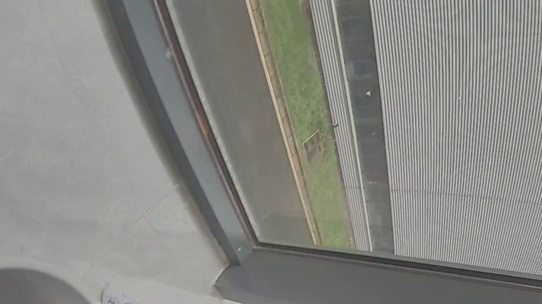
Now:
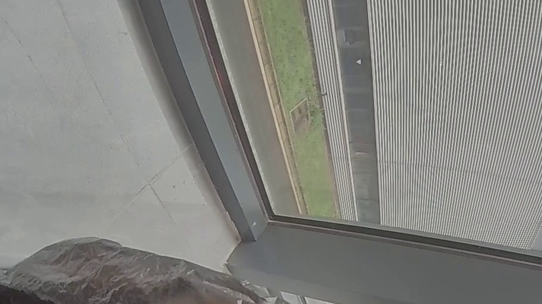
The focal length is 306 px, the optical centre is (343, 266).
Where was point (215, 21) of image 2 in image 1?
[196, 77]
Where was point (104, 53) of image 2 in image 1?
[105, 110]
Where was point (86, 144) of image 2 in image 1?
[92, 183]
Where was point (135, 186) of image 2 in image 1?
[132, 216]
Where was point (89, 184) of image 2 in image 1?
[94, 214]
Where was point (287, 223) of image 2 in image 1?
[273, 249]
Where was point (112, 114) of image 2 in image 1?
[112, 159]
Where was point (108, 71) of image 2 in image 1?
[108, 124]
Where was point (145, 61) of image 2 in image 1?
[139, 115]
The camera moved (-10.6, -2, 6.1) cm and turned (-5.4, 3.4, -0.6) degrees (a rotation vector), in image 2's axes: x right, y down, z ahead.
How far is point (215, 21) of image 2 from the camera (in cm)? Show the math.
Same point in image 1: (196, 77)
Lens distortion: too large to triangulate
Estimated depth ≈ 39.4 cm
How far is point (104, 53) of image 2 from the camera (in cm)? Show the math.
Same point in image 1: (105, 110)
Lens distortion: too large to triangulate
Estimated depth ≈ 29.0 cm
